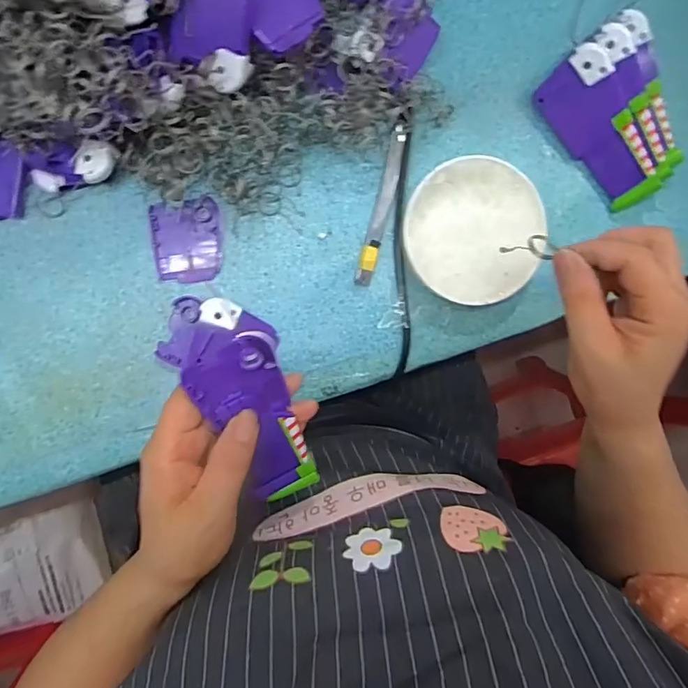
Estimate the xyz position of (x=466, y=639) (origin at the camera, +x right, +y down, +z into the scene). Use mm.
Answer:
(59, 143, 245)

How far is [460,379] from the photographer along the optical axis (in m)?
0.57

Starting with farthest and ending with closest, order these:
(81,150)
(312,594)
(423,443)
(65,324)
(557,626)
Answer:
(423,443) → (65,324) → (81,150) → (312,594) → (557,626)

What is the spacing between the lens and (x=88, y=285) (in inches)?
14.94

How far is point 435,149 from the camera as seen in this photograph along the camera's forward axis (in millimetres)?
395

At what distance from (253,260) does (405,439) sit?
208 millimetres

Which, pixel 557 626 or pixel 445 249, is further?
pixel 445 249

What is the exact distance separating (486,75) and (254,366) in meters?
0.29

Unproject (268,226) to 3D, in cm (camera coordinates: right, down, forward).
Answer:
(-5.8, -9.0, 38.9)

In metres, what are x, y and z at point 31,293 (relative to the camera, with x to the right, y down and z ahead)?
(-0.232, -0.038, 0.376)

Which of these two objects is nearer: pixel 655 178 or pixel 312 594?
pixel 312 594

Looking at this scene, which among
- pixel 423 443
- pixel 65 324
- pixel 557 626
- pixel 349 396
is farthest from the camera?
pixel 349 396

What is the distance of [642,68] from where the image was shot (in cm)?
37.0

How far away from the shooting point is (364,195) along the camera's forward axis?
0.39 meters

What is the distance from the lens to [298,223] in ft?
1.28

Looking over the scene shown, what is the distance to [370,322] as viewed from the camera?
399 millimetres

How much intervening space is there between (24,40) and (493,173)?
0.998 feet

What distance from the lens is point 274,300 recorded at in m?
0.40

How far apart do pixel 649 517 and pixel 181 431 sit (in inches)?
12.43

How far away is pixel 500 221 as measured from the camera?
386 millimetres

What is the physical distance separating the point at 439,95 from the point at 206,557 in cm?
35.5

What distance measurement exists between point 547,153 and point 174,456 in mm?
354
